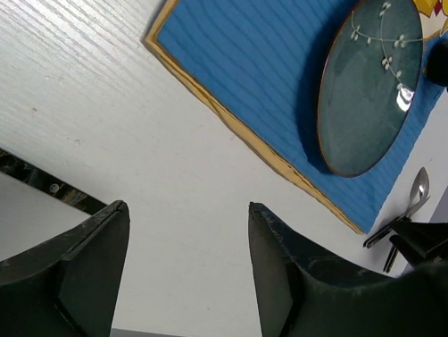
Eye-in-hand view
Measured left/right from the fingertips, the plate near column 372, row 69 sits 0.209 m to the right.
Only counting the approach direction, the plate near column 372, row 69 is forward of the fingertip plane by 0.276 m.
